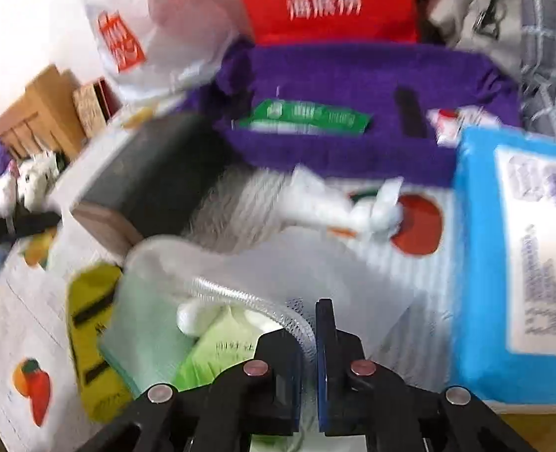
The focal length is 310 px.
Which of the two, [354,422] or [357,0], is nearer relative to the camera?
[354,422]

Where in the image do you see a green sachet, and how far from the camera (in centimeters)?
(303, 118), 28.0 centimeters

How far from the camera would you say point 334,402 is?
69 millimetres

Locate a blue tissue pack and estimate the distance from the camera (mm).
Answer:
(536, 269), 93 mm

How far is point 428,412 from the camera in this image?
6.1cm

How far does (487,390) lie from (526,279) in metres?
0.049

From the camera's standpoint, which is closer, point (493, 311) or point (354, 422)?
point (354, 422)

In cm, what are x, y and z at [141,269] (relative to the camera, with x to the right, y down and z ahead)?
(-6.9, 2.1, 14.2)

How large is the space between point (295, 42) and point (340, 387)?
40.6 cm

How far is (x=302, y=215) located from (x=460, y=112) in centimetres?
18.1

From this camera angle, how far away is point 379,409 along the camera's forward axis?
0.199 feet

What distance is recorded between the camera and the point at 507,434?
1.68 inches

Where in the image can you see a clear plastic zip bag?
(252, 284)

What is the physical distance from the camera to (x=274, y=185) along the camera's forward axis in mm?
247

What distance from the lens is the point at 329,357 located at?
0.272 ft

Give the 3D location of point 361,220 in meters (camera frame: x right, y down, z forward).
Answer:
(0.052, -0.003, 0.186)

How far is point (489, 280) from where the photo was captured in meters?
0.099

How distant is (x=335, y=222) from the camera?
0.199 metres

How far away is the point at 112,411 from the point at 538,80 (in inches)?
17.44

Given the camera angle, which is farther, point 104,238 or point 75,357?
point 104,238
